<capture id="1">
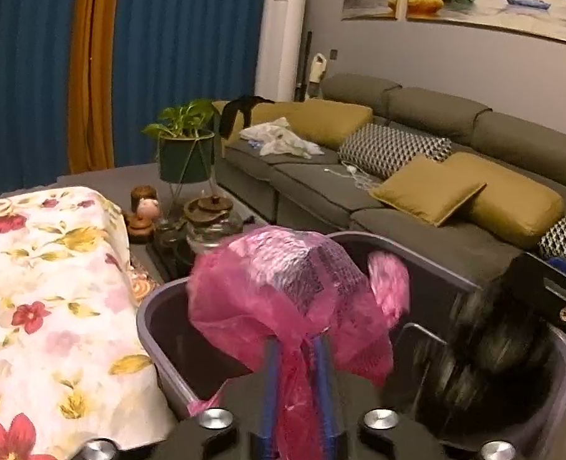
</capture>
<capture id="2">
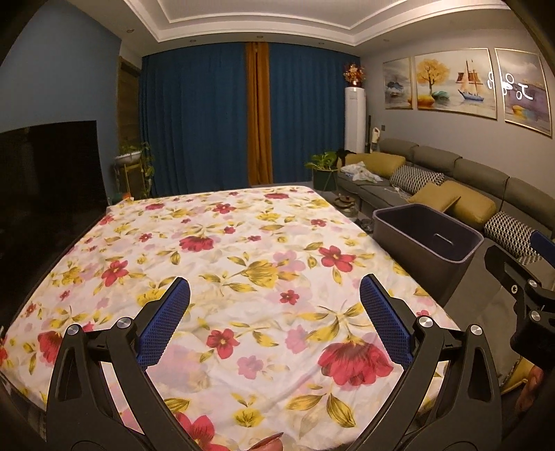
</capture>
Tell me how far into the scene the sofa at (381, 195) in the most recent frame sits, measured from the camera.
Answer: I'd estimate 1.85 m.
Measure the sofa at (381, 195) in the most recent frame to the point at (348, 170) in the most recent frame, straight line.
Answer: About 0.74 m.
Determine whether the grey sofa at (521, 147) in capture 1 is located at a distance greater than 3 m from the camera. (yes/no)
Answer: No
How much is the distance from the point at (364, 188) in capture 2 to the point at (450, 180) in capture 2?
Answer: They're about 1.00 m apart.
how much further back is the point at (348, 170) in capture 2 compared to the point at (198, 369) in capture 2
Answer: Estimated 2.29 m.
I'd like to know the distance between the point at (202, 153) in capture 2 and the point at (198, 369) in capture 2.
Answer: roughly 3.19 m
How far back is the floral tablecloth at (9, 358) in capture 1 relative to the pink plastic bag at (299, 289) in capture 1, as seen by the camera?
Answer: 0.10 m more distance.
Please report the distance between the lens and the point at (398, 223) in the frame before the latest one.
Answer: About 1.49 m from the camera.
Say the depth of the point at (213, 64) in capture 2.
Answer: 2.46 m, roughly.
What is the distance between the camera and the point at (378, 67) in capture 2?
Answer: Maybe 2.45 m.
